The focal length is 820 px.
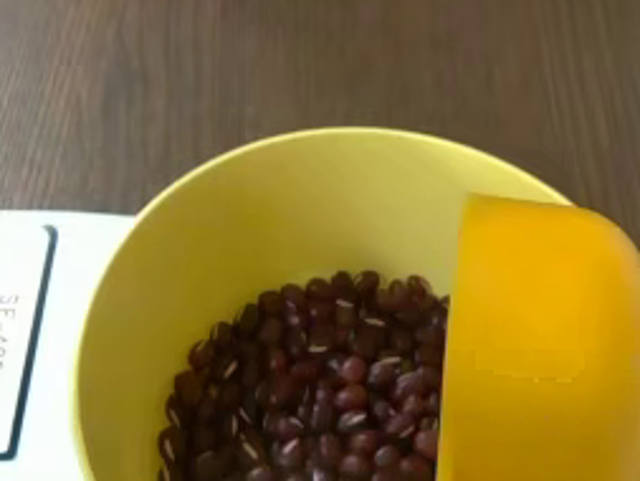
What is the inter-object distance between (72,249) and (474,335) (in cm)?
15.6

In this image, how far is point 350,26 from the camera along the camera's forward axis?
0.34 metres

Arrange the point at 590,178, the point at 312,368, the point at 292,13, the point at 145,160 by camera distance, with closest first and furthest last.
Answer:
the point at 312,368 < the point at 145,160 < the point at 590,178 < the point at 292,13

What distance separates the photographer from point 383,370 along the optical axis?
192 mm

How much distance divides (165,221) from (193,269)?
0.59 inches

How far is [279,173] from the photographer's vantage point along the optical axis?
0.19 m

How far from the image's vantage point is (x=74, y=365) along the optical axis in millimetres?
149

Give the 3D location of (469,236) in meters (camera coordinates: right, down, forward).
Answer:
(0.022, -0.001, 0.117)

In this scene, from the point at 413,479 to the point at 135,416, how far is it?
59 mm

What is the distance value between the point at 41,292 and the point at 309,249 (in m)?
0.07

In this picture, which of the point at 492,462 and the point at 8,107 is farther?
the point at 8,107

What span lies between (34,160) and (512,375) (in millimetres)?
214

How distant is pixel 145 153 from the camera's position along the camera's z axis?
0.944ft

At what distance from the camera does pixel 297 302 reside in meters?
0.20

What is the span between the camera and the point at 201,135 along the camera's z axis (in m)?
0.29

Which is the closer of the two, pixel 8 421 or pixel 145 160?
pixel 8 421

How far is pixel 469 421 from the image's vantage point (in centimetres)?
10.3

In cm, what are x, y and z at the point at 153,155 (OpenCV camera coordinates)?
(-5.4, -2.8, 28.7)

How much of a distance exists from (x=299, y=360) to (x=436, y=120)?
0.497ft

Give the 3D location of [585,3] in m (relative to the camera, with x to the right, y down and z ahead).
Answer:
(0.125, -0.111, 0.374)

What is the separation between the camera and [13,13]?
0.32 metres

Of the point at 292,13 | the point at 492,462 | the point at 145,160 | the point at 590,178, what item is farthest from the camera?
the point at 292,13

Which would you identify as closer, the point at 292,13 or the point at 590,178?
the point at 590,178
